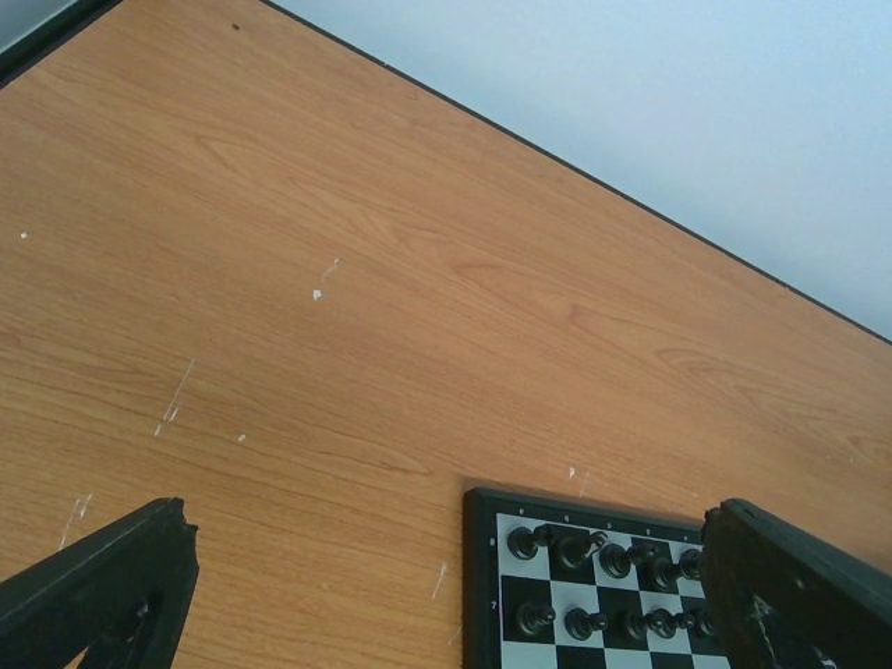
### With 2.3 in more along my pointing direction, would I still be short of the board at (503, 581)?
Yes

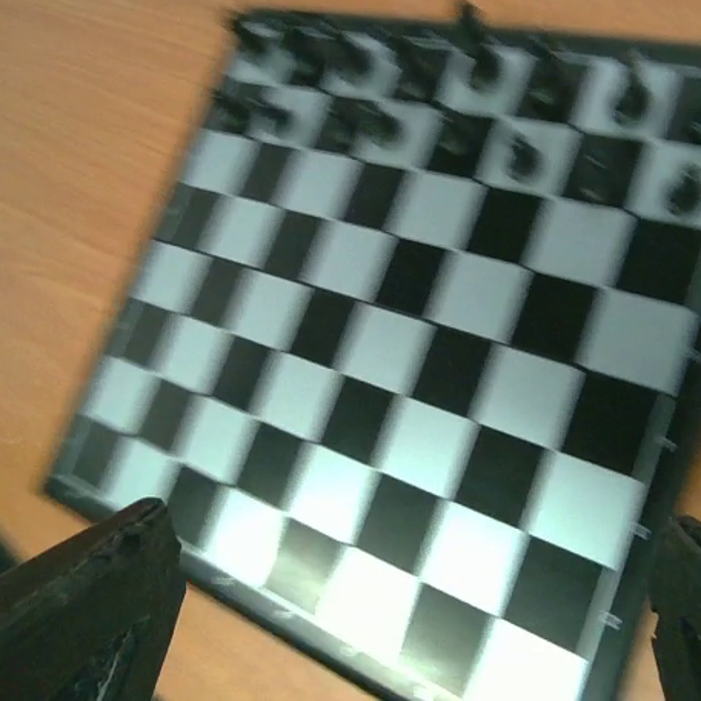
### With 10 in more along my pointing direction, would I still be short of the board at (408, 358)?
No

